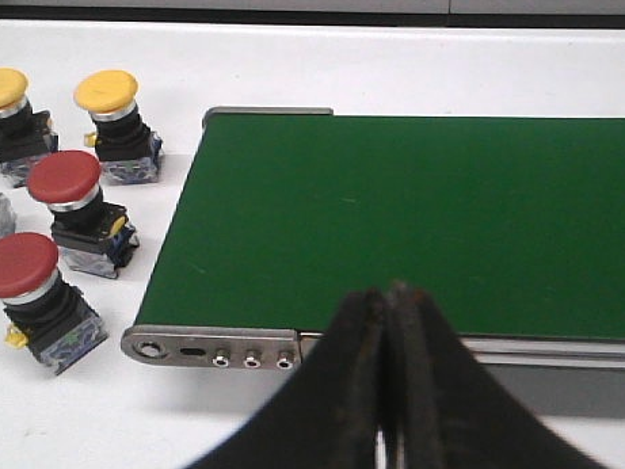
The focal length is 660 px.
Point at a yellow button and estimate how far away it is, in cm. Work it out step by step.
Pixel: (103, 92)
Edge pixels: (75, 92), (136, 92)
Size in pixels = 136 - 75 = 61 px
True size ≈ 3.6 cm
Depth = focal length × true size / size in pixels = 660 × 3.6 / 61 = 39.0 cm
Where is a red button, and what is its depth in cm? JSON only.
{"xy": [16, 264], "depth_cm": 32.0}
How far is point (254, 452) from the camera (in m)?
0.066
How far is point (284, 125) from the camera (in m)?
0.397
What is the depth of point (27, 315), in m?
0.332
